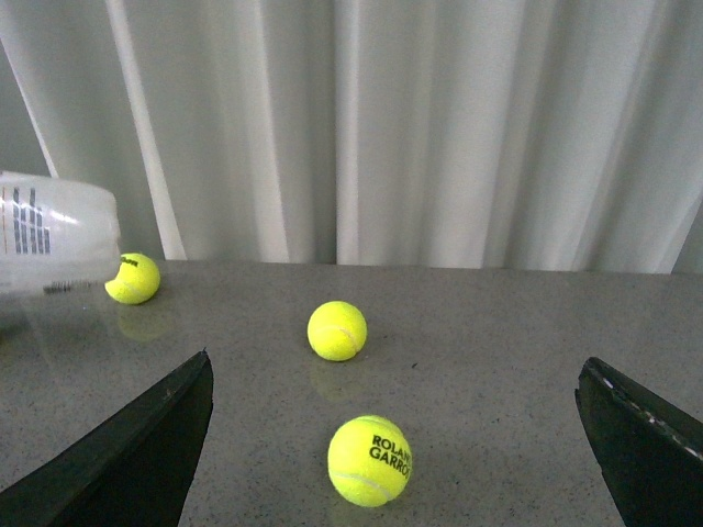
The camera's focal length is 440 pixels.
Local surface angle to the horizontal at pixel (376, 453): 40°
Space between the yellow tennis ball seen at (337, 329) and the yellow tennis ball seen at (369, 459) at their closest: 12.7 centimeters
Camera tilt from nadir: 61°
